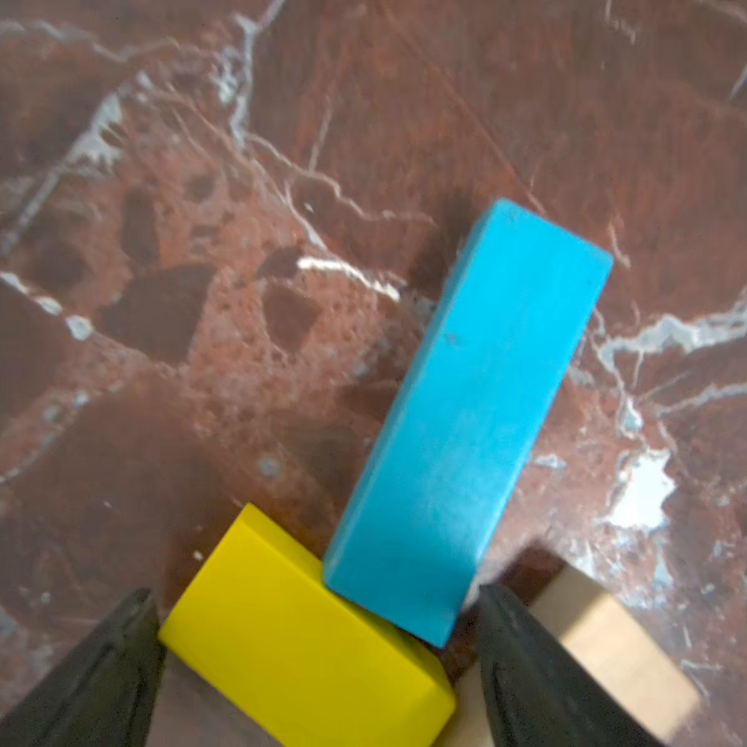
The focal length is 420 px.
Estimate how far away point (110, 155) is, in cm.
10.9
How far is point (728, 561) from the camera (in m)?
0.11
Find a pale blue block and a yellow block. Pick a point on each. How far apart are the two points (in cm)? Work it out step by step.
Pale blue block: pixel (421, 520), depth ≈ 9.2 cm
Yellow block: pixel (317, 667), depth ≈ 9.0 cm
Gap across the image ≈ 3.7 cm
Depth gap = 9.2 − 9.0 = 0.2 cm
Straight-line distance = √(gap across the image² + depth gap²) = √(3.7² + 0.2²) = 3.7 cm
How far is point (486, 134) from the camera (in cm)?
10.9
